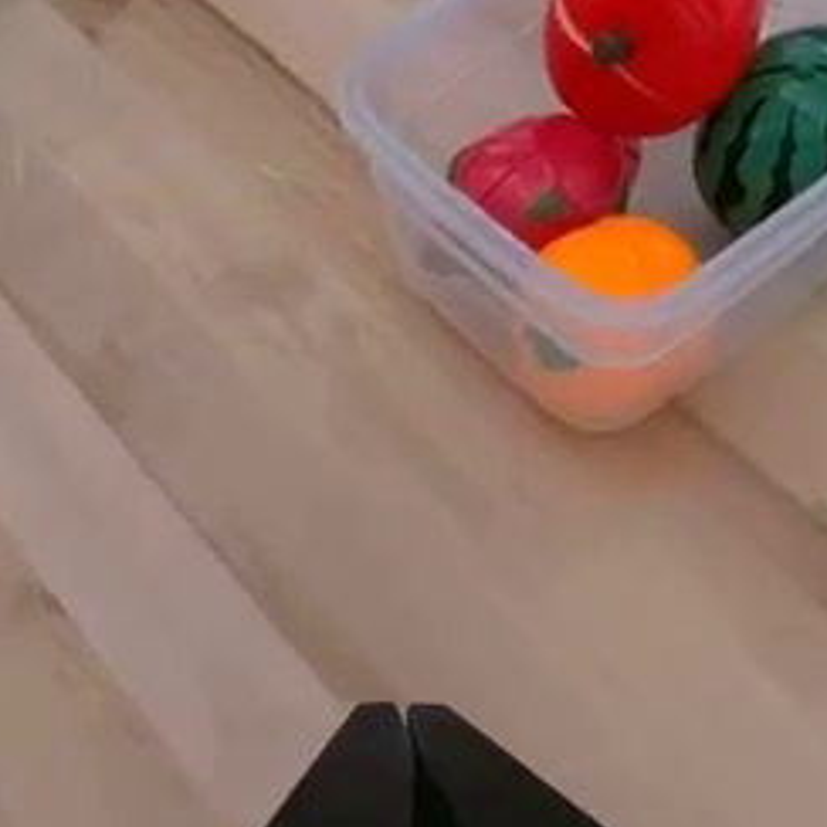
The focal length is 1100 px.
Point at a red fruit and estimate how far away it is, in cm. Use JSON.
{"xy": [543, 174], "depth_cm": 31.4}
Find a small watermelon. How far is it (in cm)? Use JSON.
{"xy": [821, 93], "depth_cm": 29.5}
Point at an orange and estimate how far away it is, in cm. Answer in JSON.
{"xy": [628, 259], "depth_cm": 29.4}
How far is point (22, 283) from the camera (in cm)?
39.1
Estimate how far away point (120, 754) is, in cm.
31.4
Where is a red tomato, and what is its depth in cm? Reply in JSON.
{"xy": [655, 8], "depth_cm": 28.9}
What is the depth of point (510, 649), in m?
0.309
